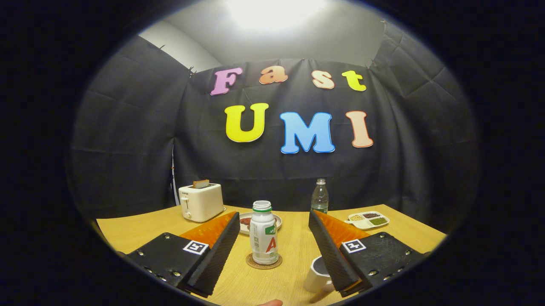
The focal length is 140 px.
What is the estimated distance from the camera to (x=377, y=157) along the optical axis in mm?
760

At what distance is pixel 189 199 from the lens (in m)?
0.402

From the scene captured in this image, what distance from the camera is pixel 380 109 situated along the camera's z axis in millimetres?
752

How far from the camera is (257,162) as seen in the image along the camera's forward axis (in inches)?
32.15

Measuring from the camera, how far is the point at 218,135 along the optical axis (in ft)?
2.821

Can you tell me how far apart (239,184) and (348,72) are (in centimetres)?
129.8

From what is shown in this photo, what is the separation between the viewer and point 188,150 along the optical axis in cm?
86.2

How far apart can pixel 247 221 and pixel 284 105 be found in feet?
2.569

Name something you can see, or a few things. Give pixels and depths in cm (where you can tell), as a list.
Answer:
- coaster (265, 267)
- bottle (264, 239): 20.7 cm

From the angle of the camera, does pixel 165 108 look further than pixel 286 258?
Yes

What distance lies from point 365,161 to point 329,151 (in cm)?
26.1

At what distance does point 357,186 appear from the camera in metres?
0.756

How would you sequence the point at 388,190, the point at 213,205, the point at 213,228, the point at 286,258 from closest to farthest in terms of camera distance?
the point at 213,228 < the point at 286,258 < the point at 213,205 < the point at 388,190

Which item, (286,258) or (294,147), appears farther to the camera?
(294,147)

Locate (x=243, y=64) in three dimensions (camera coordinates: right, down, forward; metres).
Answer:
(-0.291, -0.945, 0.927)

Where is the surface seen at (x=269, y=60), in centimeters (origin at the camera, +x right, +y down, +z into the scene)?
(-5.9, -96.7, 91.4)

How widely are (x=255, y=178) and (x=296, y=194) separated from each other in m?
0.263

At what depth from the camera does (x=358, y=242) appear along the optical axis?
0.202 ft
